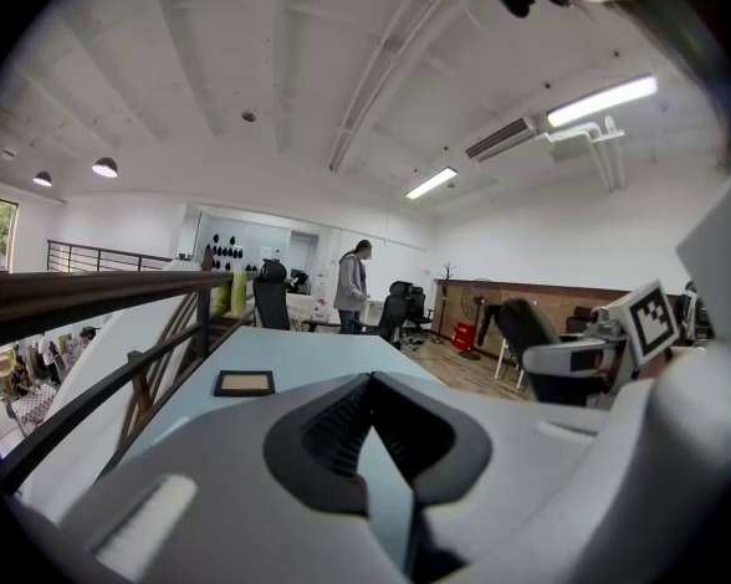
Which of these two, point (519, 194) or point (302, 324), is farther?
point (519, 194)

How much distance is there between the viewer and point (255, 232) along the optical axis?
433.7 centimetres

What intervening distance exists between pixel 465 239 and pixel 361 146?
279.5 centimetres

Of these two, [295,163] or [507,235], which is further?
[295,163]

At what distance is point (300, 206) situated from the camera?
3287 mm

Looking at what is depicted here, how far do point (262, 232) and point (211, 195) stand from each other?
5.947ft

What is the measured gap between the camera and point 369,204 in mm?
3845

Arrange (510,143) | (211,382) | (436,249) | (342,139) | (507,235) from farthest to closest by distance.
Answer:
(436,249) → (507,235) → (342,139) → (510,143) → (211,382)

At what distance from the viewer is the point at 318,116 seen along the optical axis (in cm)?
212.7

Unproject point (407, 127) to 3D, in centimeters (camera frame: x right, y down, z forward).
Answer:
(62.7, -241.1, 215.1)

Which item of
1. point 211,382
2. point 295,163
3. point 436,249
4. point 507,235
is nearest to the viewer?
point 211,382

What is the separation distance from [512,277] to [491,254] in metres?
0.625

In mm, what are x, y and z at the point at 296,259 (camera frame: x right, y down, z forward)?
(-2013, -955, 5200)

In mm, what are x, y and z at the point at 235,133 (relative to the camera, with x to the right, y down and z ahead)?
(-2409, -2922, 2351)

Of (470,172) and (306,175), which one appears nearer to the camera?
(470,172)

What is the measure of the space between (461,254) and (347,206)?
265.3 cm

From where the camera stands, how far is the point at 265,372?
1.614 ft

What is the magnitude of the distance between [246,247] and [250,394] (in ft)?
16.468

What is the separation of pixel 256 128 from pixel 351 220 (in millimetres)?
2529

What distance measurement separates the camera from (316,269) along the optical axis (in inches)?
185.37

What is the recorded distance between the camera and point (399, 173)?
3.321 metres

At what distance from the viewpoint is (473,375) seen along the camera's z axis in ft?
7.434

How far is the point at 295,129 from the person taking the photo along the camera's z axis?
2425mm
